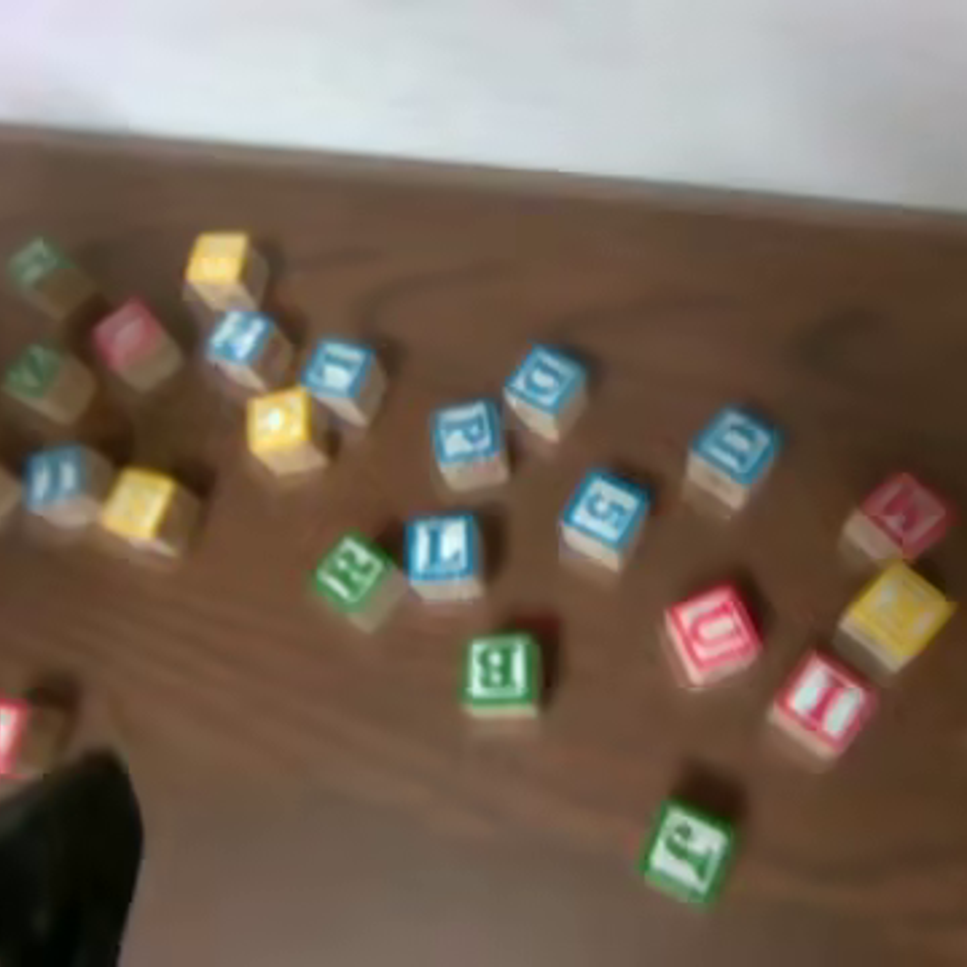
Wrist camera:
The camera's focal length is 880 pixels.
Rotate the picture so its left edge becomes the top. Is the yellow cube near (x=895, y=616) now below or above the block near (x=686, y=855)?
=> below
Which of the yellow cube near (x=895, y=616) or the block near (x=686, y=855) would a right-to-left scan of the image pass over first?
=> the yellow cube
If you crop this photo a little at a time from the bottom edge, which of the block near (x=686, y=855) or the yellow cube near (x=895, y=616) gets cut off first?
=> the block
